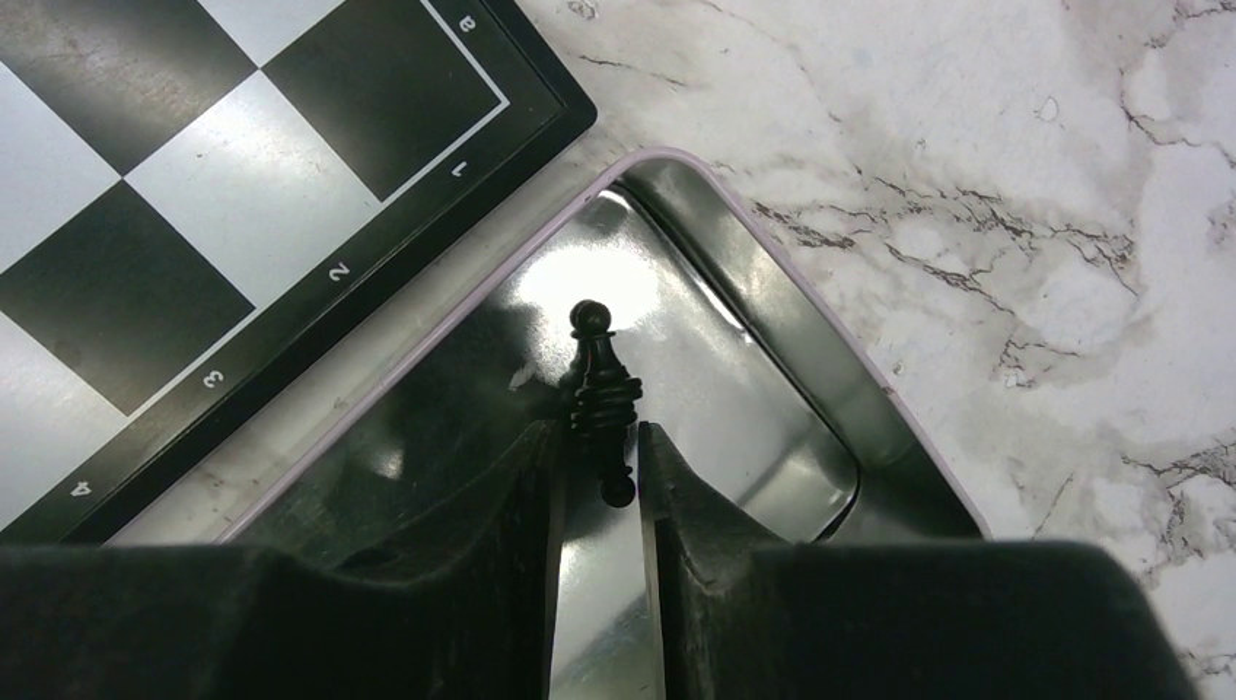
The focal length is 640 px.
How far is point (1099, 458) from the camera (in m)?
0.200
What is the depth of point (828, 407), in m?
0.168
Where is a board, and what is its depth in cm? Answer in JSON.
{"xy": [260, 149], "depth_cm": 11.8}
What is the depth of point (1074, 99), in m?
0.179
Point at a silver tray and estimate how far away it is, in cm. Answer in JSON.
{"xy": [774, 404], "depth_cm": 16.8}
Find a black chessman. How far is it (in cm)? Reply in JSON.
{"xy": [602, 416], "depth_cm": 15.1}
